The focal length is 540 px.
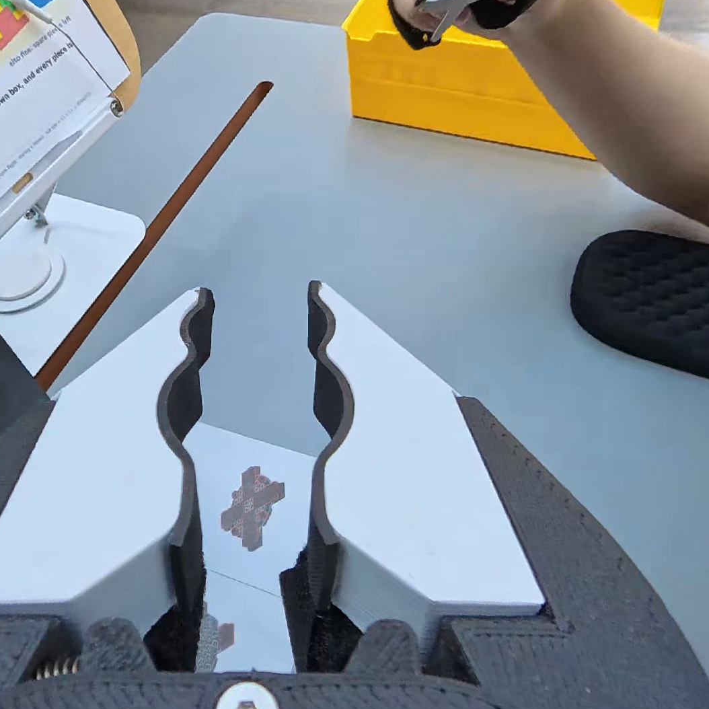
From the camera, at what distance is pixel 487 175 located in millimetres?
575

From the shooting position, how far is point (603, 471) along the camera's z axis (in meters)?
0.40

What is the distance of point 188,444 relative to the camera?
38.9cm

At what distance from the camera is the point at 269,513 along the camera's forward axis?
0.37 metres

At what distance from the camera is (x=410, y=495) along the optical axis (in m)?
0.08

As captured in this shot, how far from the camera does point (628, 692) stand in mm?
62

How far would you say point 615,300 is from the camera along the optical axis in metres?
0.47

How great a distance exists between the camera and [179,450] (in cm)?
9.0

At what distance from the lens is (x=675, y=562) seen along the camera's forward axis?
375 millimetres

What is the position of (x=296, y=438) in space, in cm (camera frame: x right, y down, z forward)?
(-4.7, 6.2, 40.0)
